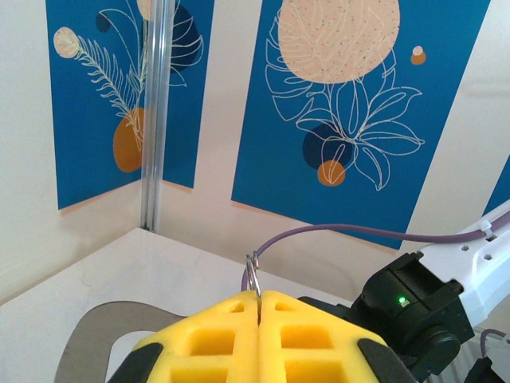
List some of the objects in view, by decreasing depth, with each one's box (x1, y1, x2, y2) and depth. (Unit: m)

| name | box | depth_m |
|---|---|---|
| metal pole | [140, 0, 175, 232] | 0.720 |
| blue floral poster | [232, 0, 489, 232] | 0.657 |
| blue floral poster | [46, 0, 214, 208] | 0.607 |
| gray curved flat object | [54, 302, 186, 383] | 0.468 |

